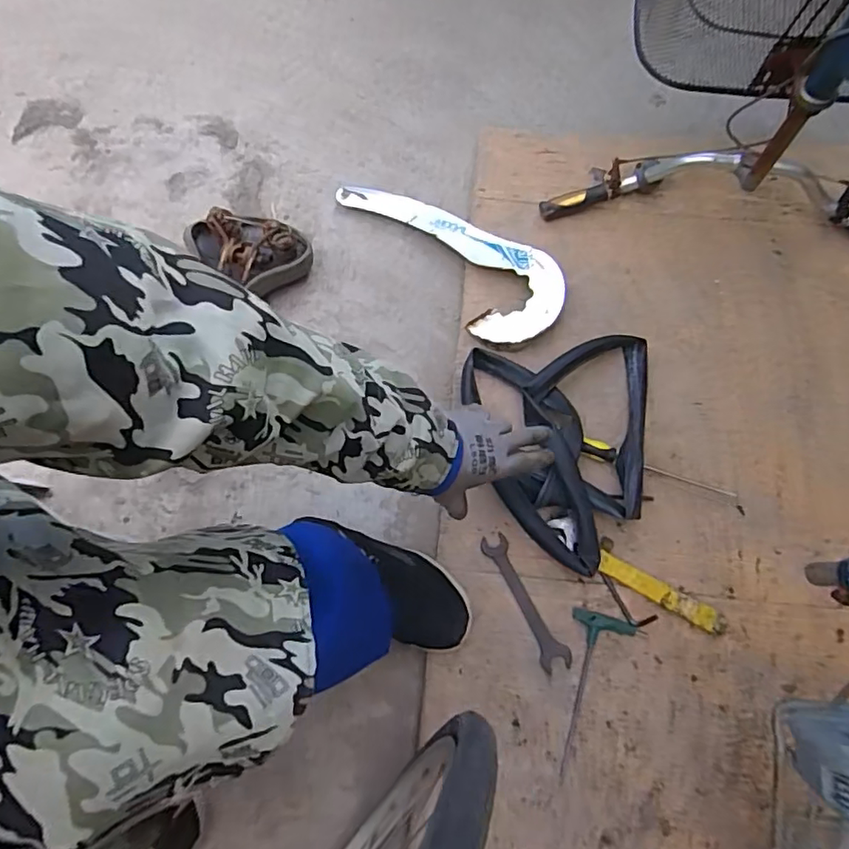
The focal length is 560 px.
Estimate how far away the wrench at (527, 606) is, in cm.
70.8
